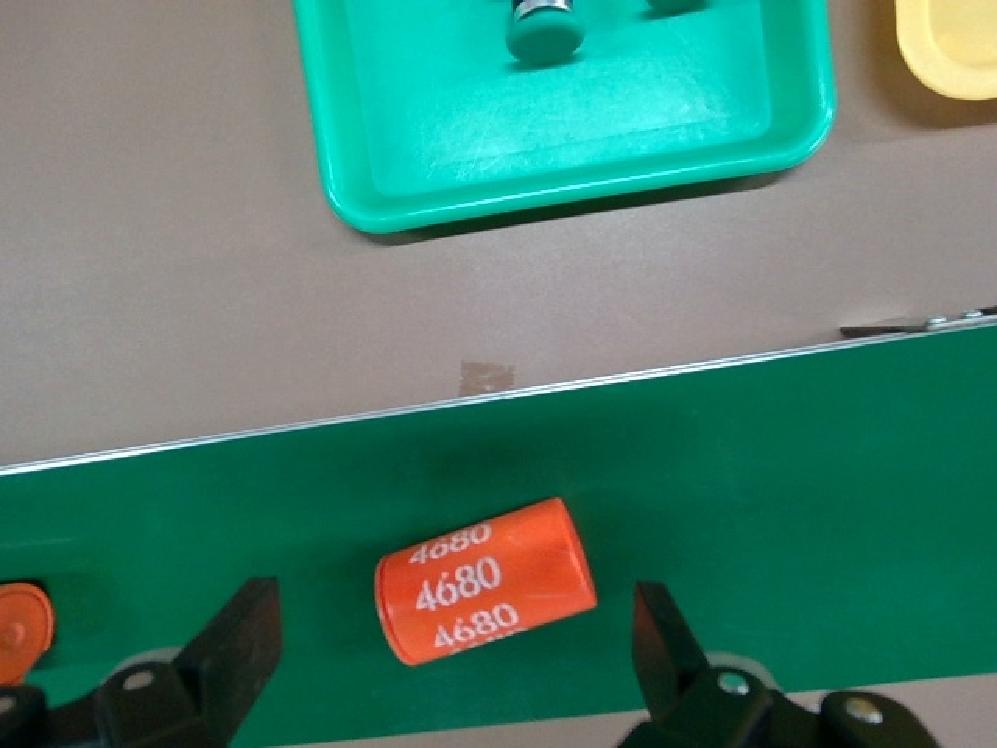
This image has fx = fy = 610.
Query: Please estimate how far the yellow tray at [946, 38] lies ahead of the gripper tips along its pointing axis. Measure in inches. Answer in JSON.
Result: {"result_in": 6.2}
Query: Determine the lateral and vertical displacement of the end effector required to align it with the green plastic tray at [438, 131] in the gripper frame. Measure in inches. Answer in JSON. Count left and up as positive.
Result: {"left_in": 0.9, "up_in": 6.7}
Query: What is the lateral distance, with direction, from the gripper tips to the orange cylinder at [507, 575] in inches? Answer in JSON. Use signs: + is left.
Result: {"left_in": -0.5}
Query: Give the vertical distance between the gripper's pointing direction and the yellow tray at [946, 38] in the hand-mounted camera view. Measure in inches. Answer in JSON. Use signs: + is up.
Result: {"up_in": 8.3}
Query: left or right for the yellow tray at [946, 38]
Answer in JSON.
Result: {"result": "right"}
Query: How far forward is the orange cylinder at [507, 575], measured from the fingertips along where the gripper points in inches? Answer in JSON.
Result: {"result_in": 2.4}
